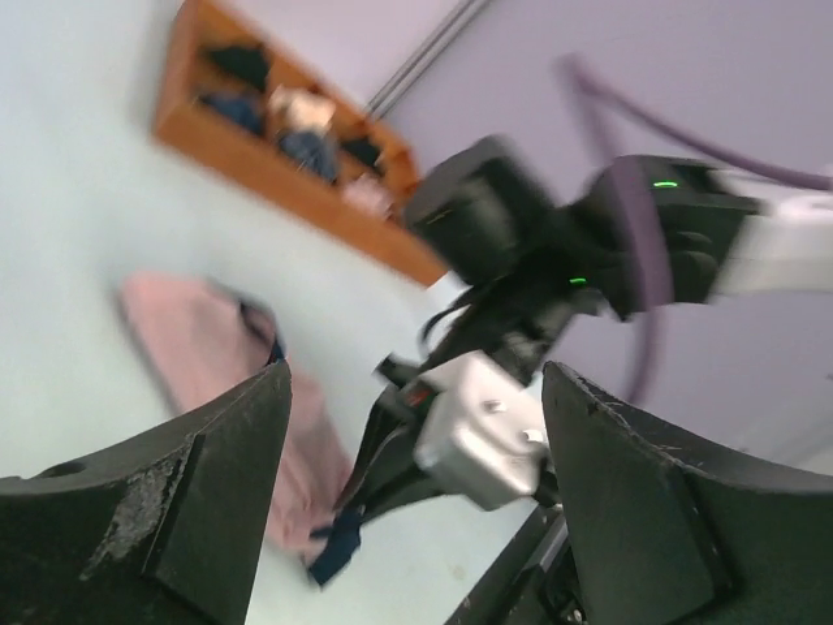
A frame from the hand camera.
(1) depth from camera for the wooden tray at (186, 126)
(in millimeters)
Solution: 416 millimeters.
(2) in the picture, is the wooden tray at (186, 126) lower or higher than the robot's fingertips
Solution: In the picture, the wooden tray at (186, 126) appears higher than the robot's fingertips.
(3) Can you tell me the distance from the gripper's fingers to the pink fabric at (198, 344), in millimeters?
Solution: 239 millimeters in a straight line.
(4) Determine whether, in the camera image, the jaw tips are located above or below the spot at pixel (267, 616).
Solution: In the camera image, the jaw tips are above the spot at pixel (267, 616).
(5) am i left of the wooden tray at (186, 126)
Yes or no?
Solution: no
